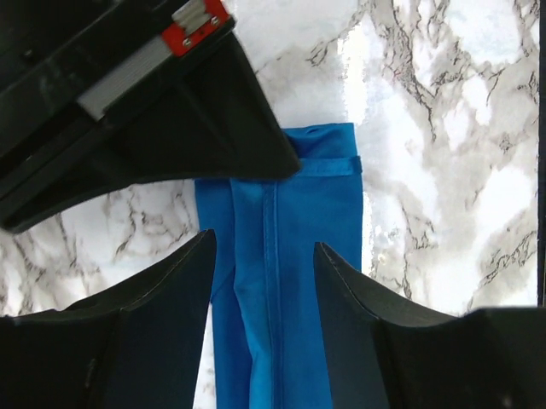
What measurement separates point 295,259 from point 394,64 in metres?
0.121

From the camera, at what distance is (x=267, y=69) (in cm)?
18.2

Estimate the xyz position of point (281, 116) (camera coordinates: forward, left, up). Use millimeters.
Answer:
(185, -4, 51)

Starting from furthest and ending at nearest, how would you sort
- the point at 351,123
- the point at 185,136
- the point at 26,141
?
the point at 351,123
the point at 185,136
the point at 26,141

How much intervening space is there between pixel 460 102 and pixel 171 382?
0.640 ft

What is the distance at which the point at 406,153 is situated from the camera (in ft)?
0.618

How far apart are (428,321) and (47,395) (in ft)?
0.215

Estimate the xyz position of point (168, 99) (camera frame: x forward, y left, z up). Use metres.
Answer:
(0.117, 0.037, 0.038)

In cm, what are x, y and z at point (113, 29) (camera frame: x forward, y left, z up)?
(8.3, 4.1, 4.5)

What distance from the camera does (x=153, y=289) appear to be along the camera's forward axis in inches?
3.50

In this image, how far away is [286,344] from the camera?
0.630 ft

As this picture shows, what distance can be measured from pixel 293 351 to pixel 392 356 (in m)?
0.153

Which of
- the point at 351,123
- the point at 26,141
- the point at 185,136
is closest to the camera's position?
the point at 26,141

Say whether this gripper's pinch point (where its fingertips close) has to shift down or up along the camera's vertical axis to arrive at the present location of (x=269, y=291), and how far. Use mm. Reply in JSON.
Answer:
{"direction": "down", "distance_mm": 28}

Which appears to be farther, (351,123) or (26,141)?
(351,123)

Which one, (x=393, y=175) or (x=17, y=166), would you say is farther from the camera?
(x=393, y=175)

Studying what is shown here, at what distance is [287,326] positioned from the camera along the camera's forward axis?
19.1cm

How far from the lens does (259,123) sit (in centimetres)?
14.2

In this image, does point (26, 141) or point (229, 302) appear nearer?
point (26, 141)

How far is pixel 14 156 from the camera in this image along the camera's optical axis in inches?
3.75

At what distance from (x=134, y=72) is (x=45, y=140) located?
0.034 meters

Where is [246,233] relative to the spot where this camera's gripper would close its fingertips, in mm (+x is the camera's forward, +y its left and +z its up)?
(37, 9, 5)

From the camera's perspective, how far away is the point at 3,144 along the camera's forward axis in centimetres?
8.4

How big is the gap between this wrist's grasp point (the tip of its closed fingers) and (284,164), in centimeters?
4.3

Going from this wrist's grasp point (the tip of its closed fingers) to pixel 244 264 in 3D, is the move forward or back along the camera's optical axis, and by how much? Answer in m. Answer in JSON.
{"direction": "forward", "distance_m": 0.038}

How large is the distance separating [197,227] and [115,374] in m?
0.131

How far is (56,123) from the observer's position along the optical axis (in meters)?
0.096
